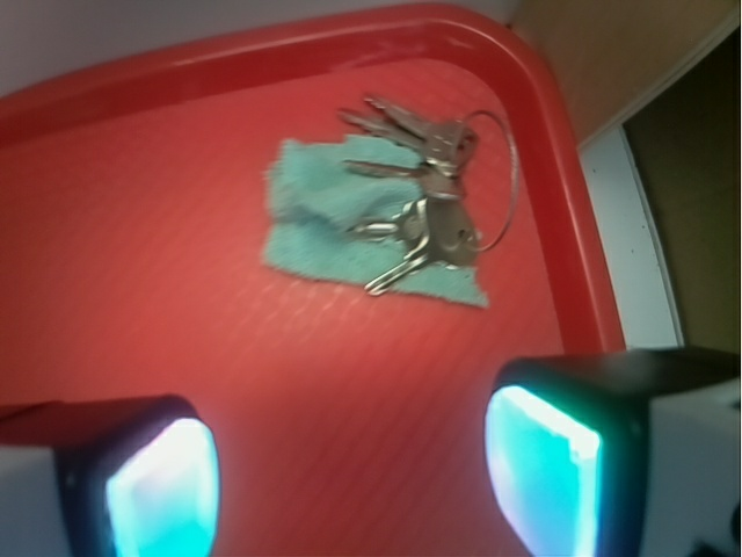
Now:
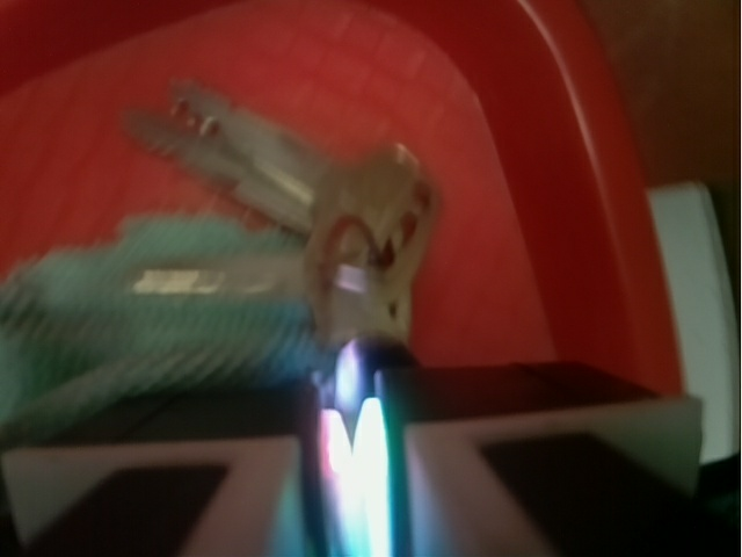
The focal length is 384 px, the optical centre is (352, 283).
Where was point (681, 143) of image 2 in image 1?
[590, 117]
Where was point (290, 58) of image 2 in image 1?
[423, 84]
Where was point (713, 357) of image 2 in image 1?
[655, 273]
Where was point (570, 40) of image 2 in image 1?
[546, 80]
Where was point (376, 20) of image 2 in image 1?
[462, 72]
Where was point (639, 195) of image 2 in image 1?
[575, 144]
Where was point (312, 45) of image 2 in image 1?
[433, 80]
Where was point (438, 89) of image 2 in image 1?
[488, 103]
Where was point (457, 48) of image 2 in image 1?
[498, 86]
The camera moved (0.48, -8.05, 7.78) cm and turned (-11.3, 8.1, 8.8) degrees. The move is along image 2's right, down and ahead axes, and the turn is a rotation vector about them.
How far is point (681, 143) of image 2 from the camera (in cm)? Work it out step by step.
In image 1: (590, 117)
Lens distortion: too large to triangulate
Estimated depth ≈ 5.8 cm
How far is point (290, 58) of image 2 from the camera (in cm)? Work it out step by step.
In image 1: (423, 84)
Lens distortion: small
With the camera's turn undone = (423, 84) rotated by (11.3, -8.1, -8.8) degrees = (333, -27)
Parallax in y = -27 - 58 = -85 px
Pixels from centre = -27 - 283 = -310 px
Depth = (focal length × move down - pixels from centre × move ahead) / parallax = (384 × (-8.05) - (-310) × 7.78) / (-85) = (-3091.2 - (-2411.8)) / (-85) = -679.4 / (-85) = 8.0 cm
